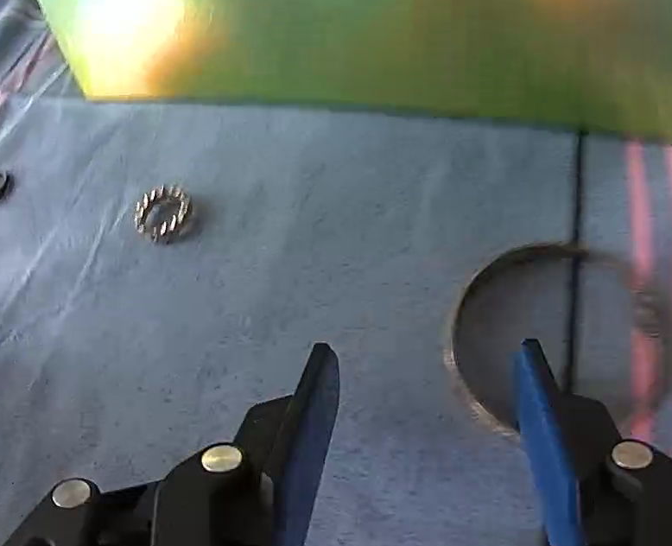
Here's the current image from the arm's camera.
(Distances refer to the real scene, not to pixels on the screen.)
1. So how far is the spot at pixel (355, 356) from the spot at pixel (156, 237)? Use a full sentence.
The Euclidean distance from the spot at pixel (355, 356) to the spot at pixel (156, 237) measures 8.5 centimeters.
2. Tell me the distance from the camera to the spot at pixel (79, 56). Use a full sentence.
Judging by eye, the spot at pixel (79, 56) is 21.7 centimeters from the camera.
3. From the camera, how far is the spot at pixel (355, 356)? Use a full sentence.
In this image, the depth of the spot at pixel (355, 356) is roughly 14.3 centimeters.
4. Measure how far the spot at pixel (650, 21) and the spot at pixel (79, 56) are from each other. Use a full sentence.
The distance from the spot at pixel (650, 21) to the spot at pixel (79, 56) is 23.8 centimeters.
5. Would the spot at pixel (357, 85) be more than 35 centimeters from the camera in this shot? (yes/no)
No.
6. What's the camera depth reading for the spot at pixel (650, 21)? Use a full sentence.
Along the camera's viewing axis, the spot at pixel (650, 21) is 12.5 centimeters out.
